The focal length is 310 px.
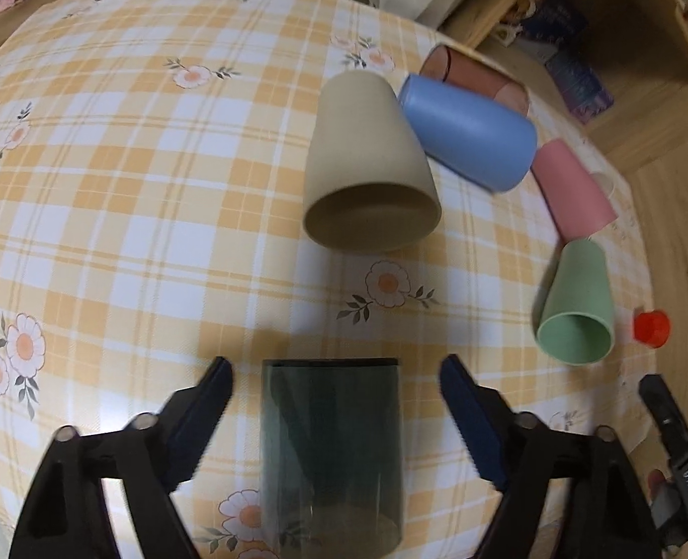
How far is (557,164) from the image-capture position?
249 millimetres

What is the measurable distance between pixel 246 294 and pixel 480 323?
16.4 centimetres

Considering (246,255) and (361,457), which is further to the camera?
(246,255)

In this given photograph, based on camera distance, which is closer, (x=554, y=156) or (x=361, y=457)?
(x=361, y=457)

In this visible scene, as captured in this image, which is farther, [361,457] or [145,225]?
[145,225]

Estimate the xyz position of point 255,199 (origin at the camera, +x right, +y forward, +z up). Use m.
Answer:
(-0.054, 0.180, 0.049)

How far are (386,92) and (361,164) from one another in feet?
0.248

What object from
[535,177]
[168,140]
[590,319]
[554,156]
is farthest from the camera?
[535,177]

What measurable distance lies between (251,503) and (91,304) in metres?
0.146

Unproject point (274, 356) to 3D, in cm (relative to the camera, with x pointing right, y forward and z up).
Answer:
(-3.8, 16.3, -4.2)

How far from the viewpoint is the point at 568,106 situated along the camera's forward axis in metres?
0.486

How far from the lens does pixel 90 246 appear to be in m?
0.139

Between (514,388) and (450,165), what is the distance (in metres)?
0.187

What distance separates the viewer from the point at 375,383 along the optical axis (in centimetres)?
11.5

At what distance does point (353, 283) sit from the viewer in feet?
0.617

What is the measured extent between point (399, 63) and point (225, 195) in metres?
0.237

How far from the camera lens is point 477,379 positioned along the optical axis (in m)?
0.202

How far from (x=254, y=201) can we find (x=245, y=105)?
3.25 inches

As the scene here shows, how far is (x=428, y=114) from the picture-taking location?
18.7 centimetres

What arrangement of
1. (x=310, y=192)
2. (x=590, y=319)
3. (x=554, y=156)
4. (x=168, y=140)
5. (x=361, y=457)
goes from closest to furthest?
1. (x=361, y=457)
2. (x=310, y=192)
3. (x=168, y=140)
4. (x=590, y=319)
5. (x=554, y=156)

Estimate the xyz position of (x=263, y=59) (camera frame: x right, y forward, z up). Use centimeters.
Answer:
(-6.7, 21.0, 18.8)

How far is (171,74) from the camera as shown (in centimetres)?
18.0

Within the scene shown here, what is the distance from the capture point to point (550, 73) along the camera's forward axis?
51.6cm
